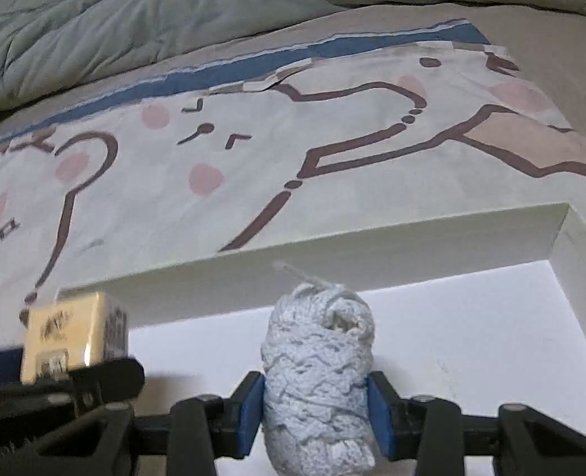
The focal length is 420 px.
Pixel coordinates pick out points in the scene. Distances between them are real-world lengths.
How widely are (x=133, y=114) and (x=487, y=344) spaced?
1.370ft

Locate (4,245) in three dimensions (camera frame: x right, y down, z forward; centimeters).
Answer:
(-28.7, -0.1, 34.1)

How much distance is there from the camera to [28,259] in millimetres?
324

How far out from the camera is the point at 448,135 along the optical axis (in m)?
0.328

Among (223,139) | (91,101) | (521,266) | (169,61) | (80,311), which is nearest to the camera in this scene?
(80,311)

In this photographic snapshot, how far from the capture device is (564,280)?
216 millimetres

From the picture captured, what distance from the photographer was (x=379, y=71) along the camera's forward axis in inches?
16.05

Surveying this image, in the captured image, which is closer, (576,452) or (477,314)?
(576,452)

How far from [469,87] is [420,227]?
23.0 centimetres

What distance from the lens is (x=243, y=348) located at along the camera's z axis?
23.4 cm

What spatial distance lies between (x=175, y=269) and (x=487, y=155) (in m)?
0.248

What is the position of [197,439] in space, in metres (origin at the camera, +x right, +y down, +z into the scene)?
(-0.019, 0.039, 0.073)

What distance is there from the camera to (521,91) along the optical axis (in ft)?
1.160

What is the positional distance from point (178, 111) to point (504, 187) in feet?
1.081

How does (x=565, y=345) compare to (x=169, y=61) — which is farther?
(x=169, y=61)

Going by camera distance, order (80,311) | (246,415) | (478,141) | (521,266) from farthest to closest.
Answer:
(478,141) → (521,266) → (80,311) → (246,415)

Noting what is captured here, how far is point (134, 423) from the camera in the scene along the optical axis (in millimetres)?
83

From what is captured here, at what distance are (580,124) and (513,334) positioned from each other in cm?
27.2

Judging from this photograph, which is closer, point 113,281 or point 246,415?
point 246,415

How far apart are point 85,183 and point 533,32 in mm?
617

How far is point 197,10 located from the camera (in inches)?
22.15

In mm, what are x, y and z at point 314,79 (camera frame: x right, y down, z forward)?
(20, -167, 415)

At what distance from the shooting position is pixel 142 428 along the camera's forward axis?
0.269ft
